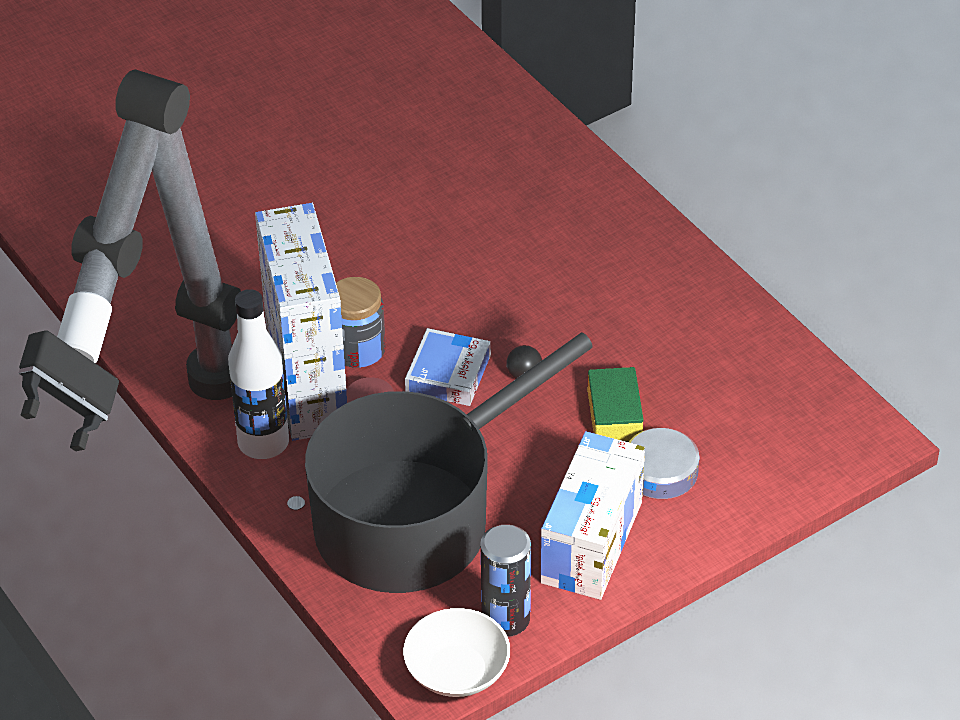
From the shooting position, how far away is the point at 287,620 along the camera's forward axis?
3.819 metres

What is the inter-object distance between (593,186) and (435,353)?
37.7cm

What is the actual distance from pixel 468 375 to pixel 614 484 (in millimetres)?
291

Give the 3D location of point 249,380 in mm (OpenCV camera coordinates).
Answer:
(-258, 23, 2863)

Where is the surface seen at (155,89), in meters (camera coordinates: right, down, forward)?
(-0.334, -0.279, 2.638)

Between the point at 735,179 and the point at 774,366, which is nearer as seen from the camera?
the point at 774,366

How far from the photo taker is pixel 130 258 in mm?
2792

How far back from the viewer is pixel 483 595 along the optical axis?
2743 mm

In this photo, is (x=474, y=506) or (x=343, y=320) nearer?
(x=474, y=506)

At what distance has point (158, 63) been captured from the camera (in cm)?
345.4

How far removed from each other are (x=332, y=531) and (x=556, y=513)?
9.62 inches

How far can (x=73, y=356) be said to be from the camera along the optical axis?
2709mm

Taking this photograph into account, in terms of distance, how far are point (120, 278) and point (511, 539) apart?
73.0 cm

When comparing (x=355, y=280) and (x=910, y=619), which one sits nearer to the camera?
(x=355, y=280)

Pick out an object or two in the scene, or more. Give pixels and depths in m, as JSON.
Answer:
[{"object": "box", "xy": [448, 366], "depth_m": 3.023}, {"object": "pot", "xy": [408, 482], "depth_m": 2.926}]

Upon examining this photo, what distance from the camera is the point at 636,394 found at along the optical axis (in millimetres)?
2974

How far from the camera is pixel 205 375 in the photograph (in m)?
3.003

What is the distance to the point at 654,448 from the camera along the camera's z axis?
2917 millimetres
